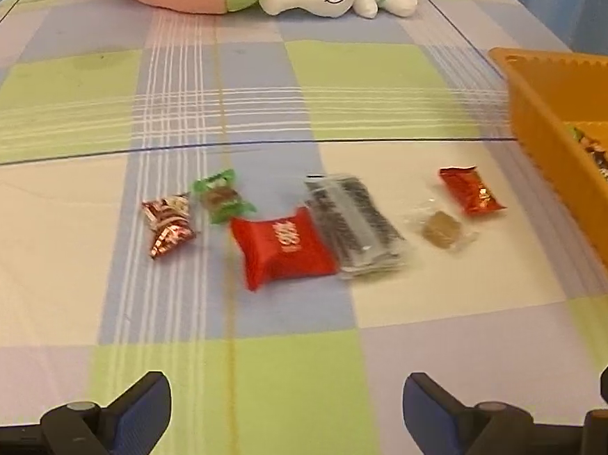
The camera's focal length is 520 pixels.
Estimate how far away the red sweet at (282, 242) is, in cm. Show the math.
Real size ≈ 3.5 cm
Opposite edges: (277, 220), (290, 277)
Size in the image = sqrt((290 - 277)^2 + (277 - 220)^2) = 58 px
Distance from the camera = focal length * real size / size in the image = 520 * 3.5 / 58 = 31.4 cm
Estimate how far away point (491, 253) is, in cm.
33.8
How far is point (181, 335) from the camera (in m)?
0.288
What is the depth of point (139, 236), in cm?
33.6
